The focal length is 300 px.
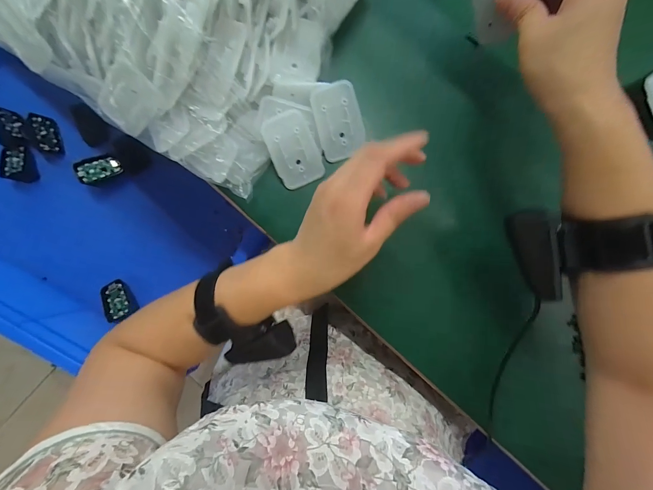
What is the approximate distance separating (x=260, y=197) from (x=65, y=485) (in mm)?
250

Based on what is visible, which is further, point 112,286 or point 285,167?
point 112,286

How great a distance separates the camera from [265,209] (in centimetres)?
32.8

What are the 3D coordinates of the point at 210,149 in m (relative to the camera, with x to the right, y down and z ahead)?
(-0.112, -0.092, 0.291)

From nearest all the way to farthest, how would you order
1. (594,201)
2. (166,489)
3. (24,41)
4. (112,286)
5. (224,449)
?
(166,489)
(224,449)
(594,201)
(24,41)
(112,286)

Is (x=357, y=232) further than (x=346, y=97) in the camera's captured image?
No

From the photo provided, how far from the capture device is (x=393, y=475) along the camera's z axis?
21.4 cm

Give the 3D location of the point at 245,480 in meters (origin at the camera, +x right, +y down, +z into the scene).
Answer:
(-0.046, 0.134, 0.173)

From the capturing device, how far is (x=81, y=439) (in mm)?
183

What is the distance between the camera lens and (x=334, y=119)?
296mm

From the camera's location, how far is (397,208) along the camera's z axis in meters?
0.223

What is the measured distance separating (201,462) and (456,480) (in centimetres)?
16.9

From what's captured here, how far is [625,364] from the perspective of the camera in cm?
20.2

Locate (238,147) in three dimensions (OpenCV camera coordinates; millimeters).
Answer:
(-84, -93, 290)

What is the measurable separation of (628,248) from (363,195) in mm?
174

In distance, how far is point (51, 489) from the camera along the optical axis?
154 mm

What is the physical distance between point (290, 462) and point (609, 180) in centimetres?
27.2

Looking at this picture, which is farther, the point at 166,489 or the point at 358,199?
the point at 358,199

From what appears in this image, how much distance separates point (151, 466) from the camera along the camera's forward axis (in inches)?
6.07

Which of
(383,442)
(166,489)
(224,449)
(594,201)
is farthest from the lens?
(383,442)

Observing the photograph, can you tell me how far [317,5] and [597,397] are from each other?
38.3 centimetres

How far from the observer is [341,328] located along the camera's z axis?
0.399 meters

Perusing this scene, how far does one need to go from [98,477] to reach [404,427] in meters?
0.261
